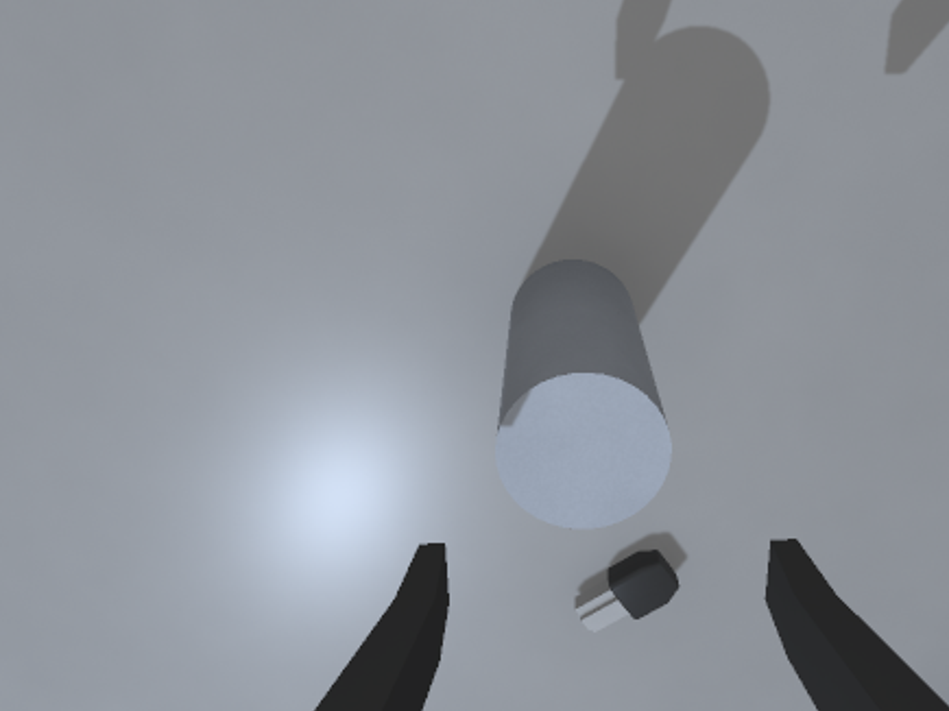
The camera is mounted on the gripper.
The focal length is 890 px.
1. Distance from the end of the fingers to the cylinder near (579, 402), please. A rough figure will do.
~4 centimetres
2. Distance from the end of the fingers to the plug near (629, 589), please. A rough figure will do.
~13 centimetres
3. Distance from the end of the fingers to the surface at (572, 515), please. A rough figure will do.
~3 centimetres
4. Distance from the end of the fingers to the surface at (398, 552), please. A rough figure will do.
~15 centimetres
